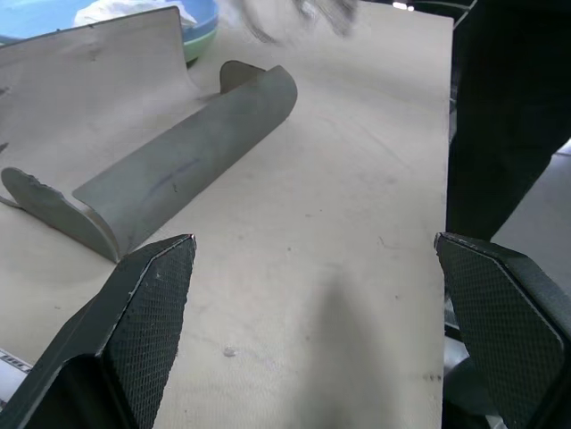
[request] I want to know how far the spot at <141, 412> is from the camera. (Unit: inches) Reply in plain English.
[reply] From where the picture was taken, the spot at <141, 412> is about 2.5 inches away.
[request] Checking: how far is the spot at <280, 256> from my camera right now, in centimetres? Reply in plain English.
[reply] Relative to the camera, the spot at <280, 256> sits at a depth of 14.4 centimetres.
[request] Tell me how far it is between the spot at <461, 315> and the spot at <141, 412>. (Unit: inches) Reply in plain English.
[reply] Measured in 3D, the distance from the spot at <461, 315> to the spot at <141, 412> is 3.0 inches.
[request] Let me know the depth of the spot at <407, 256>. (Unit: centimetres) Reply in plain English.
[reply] The spot at <407, 256> sits 15.2 centimetres from the camera.
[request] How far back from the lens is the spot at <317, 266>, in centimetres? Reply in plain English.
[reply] The range from the camera to the spot at <317, 266> is 14.2 centimetres.
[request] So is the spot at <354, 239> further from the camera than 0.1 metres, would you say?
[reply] yes
